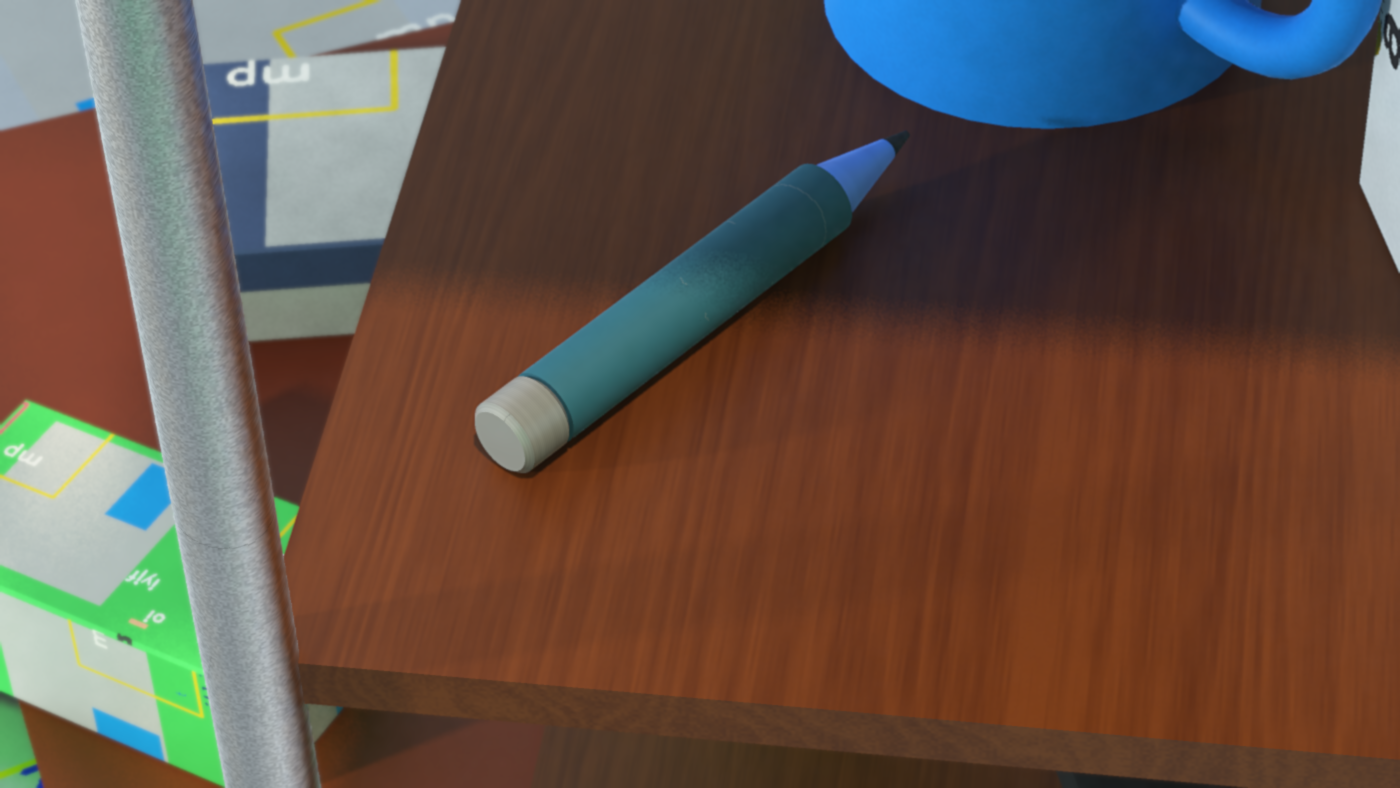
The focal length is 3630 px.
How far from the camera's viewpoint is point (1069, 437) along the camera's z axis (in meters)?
0.54

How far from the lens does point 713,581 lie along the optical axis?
52.3 cm

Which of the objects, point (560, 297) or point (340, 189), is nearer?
point (560, 297)

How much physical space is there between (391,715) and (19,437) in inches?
4.07

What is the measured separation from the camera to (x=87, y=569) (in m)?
0.77

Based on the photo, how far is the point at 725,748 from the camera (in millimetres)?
764

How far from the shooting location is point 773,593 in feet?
1.71

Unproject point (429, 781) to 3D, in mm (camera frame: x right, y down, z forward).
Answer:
(-58, 82, 772)

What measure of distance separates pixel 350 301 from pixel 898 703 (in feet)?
1.26

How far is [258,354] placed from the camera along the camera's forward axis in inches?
34.30

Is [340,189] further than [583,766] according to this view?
Yes

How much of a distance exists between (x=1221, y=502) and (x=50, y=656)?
1.070ft

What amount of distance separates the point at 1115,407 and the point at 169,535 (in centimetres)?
29.0

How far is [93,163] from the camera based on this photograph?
3.037ft

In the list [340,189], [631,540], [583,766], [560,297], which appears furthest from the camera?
[340,189]

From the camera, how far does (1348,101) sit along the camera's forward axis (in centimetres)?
59.7

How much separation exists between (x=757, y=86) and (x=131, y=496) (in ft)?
0.77

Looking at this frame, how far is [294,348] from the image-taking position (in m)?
0.87

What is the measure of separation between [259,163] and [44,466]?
0.12m

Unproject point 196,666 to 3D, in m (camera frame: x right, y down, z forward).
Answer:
(-0.104, 0.056, 0.748)

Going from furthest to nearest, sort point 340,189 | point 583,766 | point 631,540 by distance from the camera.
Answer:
1. point 340,189
2. point 583,766
3. point 631,540

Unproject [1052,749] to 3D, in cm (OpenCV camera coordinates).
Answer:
(4.9, 4.9, 50.4)

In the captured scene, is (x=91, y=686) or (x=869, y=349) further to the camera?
(x=91, y=686)
